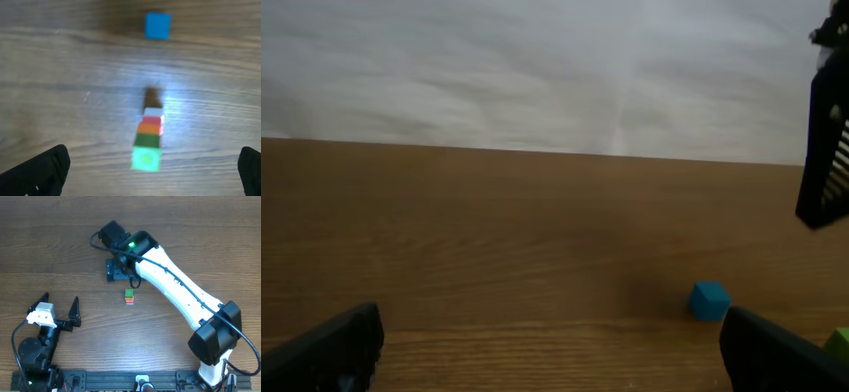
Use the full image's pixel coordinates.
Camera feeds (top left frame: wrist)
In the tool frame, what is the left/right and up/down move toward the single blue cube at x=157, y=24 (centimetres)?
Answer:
0.3 right / 5.3 up
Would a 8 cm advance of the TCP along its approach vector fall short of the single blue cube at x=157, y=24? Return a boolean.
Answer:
true
